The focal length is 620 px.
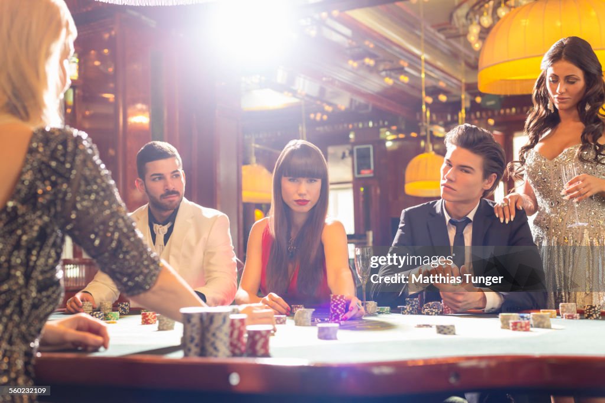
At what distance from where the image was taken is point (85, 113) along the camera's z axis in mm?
5152

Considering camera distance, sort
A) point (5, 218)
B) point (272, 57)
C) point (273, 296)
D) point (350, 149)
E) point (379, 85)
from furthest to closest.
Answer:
point (350, 149) > point (379, 85) > point (272, 57) > point (273, 296) > point (5, 218)

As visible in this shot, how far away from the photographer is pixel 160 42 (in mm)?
5344

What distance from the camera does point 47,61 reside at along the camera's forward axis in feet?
4.05

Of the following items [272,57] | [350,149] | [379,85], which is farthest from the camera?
[350,149]

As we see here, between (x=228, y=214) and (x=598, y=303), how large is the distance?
3.88m

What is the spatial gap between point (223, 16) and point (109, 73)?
120cm

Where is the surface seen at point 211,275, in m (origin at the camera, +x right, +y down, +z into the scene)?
(-0.43, 0.35, 2.90)

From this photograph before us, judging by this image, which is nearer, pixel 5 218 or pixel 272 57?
pixel 5 218

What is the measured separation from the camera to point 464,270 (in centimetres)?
253

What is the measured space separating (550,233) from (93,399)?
7.47 feet

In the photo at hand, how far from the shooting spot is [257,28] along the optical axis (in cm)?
634

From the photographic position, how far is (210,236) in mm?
2984

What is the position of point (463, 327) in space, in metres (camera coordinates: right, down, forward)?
(0.45, 0.35, 1.74)

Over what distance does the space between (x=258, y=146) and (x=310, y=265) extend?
390 inches

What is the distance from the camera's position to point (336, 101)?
9.96 m

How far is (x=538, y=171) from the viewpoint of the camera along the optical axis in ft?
9.52

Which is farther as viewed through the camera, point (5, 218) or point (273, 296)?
point (273, 296)

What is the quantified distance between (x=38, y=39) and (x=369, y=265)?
129cm

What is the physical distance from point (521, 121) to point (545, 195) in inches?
310

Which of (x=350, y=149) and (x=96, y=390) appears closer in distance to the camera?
(x=96, y=390)

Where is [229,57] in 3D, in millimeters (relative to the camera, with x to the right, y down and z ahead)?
(-709, -1399, 5996)

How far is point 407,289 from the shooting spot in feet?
8.33
